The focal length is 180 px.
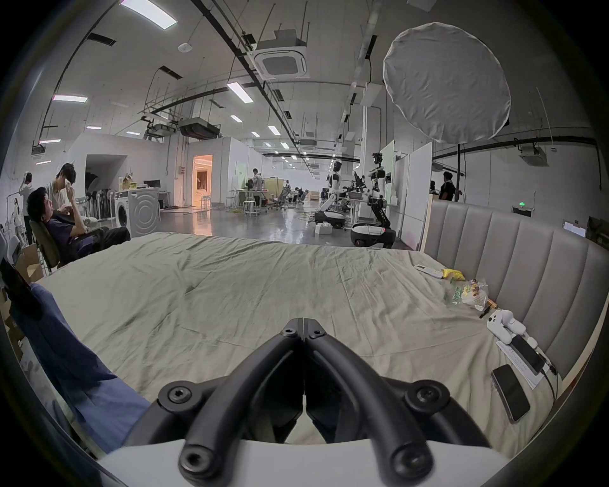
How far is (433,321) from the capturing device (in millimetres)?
387

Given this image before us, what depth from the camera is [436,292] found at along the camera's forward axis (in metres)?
0.527

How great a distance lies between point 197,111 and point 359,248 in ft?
26.182

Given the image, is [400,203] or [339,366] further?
[400,203]

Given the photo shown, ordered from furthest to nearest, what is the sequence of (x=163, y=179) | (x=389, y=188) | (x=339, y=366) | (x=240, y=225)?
(x=163, y=179)
(x=240, y=225)
(x=389, y=188)
(x=339, y=366)

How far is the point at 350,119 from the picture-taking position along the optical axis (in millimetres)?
5828

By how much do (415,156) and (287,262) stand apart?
315.7cm

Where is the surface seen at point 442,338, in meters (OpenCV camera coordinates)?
(0.346, 0.237, 0.325)

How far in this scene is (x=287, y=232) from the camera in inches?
145.96

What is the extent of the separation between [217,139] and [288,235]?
5769mm

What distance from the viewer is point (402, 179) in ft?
10.740

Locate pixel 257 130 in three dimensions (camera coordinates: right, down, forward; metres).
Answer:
(-2.073, -4.998, 6.761)

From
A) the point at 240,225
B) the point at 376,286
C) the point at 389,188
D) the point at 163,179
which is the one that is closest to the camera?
the point at 376,286

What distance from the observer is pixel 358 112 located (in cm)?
541.7

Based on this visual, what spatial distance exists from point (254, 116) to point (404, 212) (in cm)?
679.8

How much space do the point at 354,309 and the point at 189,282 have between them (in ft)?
1.715

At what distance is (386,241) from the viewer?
256.8 cm

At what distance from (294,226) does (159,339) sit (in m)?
4.069

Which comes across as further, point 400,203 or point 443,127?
point 400,203

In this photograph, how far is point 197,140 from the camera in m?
6.059

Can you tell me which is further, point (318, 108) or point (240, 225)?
point (318, 108)

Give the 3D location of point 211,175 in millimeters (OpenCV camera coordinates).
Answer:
(-3813, -2803, 6419)

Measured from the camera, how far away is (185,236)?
100.5cm
